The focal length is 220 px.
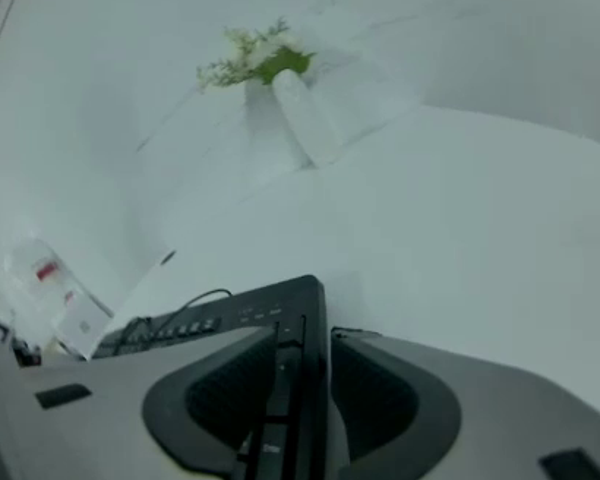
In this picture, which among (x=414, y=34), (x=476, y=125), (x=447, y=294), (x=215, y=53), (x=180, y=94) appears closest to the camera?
(x=447, y=294)

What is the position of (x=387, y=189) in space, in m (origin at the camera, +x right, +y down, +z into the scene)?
(0.110, -0.063, 0.262)

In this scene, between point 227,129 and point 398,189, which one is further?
point 227,129

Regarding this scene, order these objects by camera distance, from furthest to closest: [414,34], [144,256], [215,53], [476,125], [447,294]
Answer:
1. [144,256]
2. [215,53]
3. [414,34]
4. [476,125]
5. [447,294]

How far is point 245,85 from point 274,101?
0.269 ft

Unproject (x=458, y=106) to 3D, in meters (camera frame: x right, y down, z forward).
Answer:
(0.383, -0.314, 0.404)

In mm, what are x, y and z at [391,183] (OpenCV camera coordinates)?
(118, -71, 266)

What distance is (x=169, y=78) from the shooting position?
0.435 m

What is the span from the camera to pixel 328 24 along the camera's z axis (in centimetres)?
34.8

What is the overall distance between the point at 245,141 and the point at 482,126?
498 millimetres

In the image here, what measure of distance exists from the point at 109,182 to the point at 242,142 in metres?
0.542

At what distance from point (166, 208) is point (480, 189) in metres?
0.783

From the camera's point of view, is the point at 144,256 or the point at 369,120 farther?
the point at 144,256

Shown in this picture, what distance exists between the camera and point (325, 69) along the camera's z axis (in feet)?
1.332

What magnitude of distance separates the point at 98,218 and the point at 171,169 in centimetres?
48.9

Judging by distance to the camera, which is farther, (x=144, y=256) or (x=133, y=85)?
(x=144, y=256)

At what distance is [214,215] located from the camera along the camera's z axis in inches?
25.62

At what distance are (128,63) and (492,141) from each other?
2.738 ft

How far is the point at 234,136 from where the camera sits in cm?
51.2

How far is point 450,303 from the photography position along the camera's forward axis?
0.422 ft

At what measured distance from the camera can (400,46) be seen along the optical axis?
0.355 metres

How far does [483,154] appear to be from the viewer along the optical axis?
0.202 metres

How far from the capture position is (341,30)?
1.157 feet
